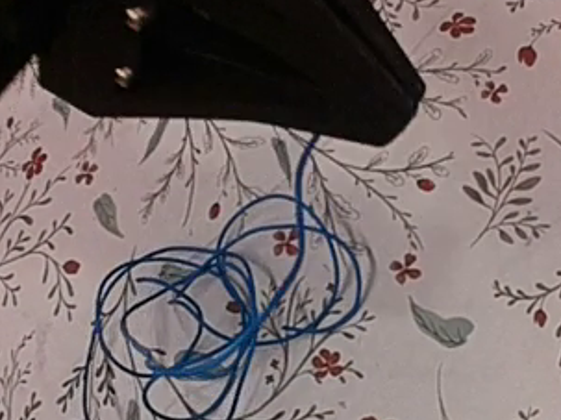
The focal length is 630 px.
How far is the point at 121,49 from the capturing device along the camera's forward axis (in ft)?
0.44

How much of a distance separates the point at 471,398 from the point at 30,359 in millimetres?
217

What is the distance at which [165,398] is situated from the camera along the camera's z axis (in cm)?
26.4

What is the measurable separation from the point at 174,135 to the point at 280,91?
0.617 feet

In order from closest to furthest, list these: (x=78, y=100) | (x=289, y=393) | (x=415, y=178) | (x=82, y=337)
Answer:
(x=78, y=100) < (x=289, y=393) < (x=415, y=178) < (x=82, y=337)

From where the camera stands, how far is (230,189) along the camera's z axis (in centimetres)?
29.8

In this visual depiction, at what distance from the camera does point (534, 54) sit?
0.27m

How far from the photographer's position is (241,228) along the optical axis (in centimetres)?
28.6

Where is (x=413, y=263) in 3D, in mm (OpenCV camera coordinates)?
(54, 22, 250)

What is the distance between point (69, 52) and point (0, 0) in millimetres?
40

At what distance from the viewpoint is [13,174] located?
14.37 inches

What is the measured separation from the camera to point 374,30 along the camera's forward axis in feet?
0.44

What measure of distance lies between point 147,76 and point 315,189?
5.72 inches

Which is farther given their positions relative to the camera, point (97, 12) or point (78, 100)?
point (78, 100)

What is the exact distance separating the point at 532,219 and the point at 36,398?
0.809 feet

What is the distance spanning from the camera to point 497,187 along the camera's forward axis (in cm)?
25.1

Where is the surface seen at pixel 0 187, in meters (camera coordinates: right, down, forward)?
(-0.172, -0.017, 0.364)

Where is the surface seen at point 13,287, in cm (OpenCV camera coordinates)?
(-14.8, 3.8, 32.6)

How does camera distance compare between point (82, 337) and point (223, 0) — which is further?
point (82, 337)

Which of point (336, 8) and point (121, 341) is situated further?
point (121, 341)

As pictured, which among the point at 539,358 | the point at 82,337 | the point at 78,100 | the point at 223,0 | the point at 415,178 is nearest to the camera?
the point at 223,0

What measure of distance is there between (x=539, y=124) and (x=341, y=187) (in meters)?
0.09

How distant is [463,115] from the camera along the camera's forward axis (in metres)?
0.27
